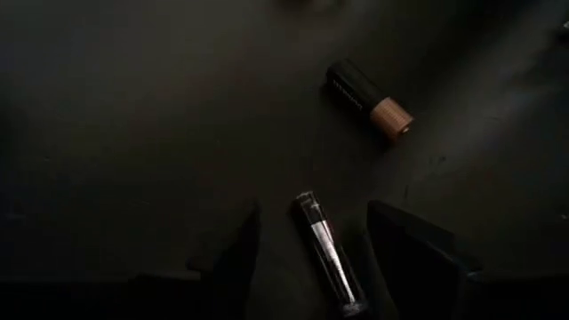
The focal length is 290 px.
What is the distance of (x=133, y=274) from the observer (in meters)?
0.090

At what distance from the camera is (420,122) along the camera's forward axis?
0.144m

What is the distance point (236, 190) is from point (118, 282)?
75mm

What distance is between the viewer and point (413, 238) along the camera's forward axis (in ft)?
0.245

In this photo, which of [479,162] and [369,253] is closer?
[369,253]

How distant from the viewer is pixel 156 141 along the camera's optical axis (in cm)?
11.4

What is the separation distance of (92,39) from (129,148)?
6.6 centimetres

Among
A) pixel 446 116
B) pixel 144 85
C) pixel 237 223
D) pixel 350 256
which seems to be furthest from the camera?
pixel 446 116

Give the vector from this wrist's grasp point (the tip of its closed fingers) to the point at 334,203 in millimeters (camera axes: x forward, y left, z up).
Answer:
(5, -9, 3)

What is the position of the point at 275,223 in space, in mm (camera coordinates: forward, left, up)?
(106, 4, -22)

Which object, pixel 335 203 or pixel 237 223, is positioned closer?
pixel 237 223

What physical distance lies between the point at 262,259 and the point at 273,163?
0.126 ft

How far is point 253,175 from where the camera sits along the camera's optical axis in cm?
11.4

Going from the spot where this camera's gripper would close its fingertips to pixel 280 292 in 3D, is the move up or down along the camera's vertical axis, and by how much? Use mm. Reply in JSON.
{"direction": "down", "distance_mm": 24}

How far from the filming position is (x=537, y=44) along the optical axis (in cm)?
19.9

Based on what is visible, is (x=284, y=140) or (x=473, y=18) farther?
(x=473, y=18)

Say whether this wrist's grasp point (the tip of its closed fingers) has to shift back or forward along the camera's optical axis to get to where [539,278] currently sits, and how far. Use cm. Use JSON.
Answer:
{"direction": "back", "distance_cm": 6.7}

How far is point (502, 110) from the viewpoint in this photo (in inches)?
6.25

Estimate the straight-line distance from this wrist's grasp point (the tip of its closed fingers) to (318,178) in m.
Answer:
0.016

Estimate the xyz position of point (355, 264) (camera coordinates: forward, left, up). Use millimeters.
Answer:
(104, -25, -37)

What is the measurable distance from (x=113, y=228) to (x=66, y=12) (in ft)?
0.382

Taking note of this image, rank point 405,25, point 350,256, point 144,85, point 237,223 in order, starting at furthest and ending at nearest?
point 405,25 → point 144,85 → point 350,256 → point 237,223

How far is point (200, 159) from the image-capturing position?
0.114 m

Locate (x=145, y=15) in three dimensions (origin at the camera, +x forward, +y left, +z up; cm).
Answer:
(14.8, 7.3, 7.7)

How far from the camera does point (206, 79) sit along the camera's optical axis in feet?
0.440

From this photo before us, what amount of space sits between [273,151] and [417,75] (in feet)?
0.326

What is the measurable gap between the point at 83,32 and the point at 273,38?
0.303 ft
